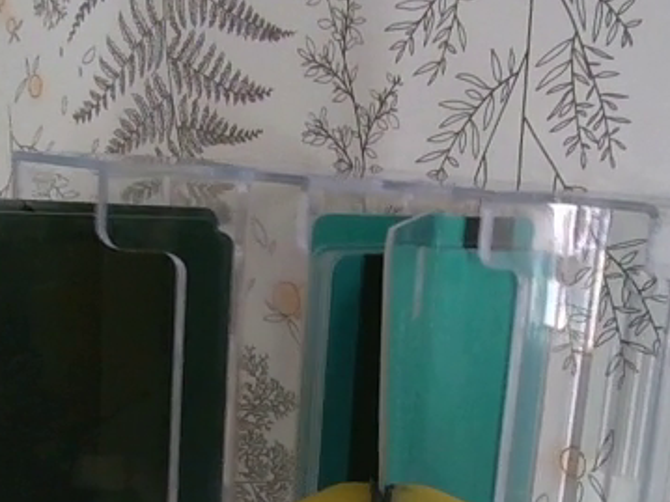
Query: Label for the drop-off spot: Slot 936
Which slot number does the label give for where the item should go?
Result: The label says it should go in slot 936.
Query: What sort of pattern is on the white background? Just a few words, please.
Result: Ferns and leafy sprigs
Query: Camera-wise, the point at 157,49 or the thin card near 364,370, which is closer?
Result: The thin card near 364,370 is closer to the camera.
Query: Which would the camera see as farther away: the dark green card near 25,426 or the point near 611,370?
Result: The point near 611,370 is deeper.
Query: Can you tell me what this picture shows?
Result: A clear plastic holder with dark and teal card-like pieces in it stands in front of a white surface patterned with ferns and leafy sprigs, with something yellow at the bottom edge.
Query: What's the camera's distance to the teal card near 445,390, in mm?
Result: 128 millimetres from the camera.
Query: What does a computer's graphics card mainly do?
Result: Renders images for the display
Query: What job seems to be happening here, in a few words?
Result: Handling cards in a clear holder
